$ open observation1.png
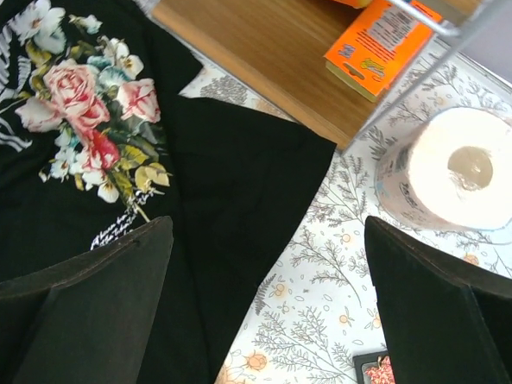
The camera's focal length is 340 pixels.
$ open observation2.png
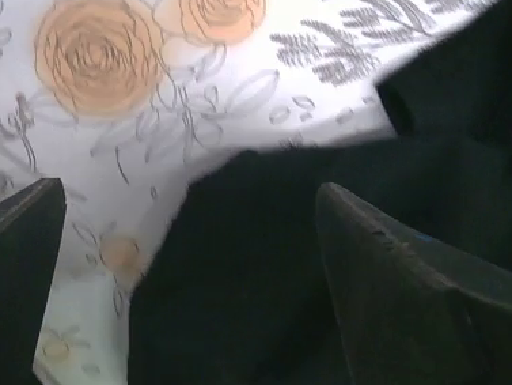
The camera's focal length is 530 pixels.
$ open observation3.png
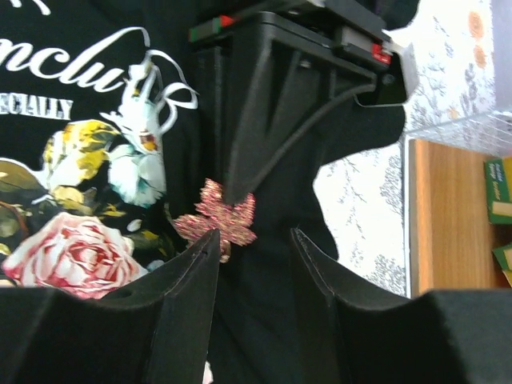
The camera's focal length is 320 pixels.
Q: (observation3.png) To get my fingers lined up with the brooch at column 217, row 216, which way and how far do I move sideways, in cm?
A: Laterally, the brooch at column 217, row 216 lies away from the gripper tips by 1.8 cm to the left.
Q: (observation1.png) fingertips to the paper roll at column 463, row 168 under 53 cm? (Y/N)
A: Y.
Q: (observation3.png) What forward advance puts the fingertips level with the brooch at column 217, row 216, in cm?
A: In the gripper's forward direction, the gap from the tips to the brooch at column 217, row 216 measures 1.2 cm.
